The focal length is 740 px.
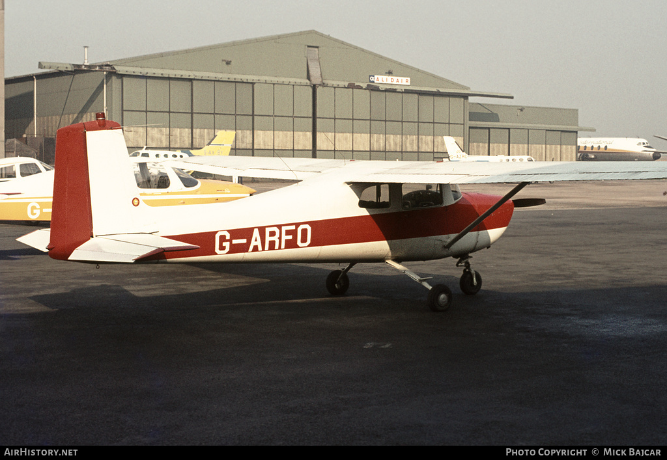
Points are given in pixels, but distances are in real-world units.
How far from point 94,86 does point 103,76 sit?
1570 millimetres

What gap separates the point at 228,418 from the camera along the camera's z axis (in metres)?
6.12

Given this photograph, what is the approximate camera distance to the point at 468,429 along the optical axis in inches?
231

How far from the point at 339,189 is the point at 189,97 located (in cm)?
6142

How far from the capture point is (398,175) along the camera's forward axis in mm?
10789

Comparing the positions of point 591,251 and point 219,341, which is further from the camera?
point 591,251

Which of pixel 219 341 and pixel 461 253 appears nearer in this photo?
pixel 219 341

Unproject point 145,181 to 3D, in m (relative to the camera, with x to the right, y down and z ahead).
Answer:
(-4.30, -1.10, 16.84)

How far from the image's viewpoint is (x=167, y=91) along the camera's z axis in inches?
2689

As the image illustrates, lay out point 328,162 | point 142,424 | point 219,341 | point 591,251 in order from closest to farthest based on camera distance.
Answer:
point 142,424
point 219,341
point 328,162
point 591,251

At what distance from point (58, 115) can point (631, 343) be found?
7046 centimetres

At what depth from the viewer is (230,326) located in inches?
386

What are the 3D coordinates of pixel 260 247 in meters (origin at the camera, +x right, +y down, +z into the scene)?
(-0.99, 0.24, 9.92)

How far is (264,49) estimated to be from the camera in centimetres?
7206

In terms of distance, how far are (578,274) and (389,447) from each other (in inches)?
407

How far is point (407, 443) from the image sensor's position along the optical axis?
5.55 metres

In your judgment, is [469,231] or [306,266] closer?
[469,231]

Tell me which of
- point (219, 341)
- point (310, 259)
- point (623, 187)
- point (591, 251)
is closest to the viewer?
point (219, 341)

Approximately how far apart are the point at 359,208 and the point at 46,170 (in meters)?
14.8

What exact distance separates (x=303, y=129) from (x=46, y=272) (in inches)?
2432

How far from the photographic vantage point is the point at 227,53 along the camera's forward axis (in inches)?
2778

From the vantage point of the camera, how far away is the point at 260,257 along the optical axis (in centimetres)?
999

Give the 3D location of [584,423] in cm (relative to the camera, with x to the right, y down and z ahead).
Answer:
(205, 158, 600)
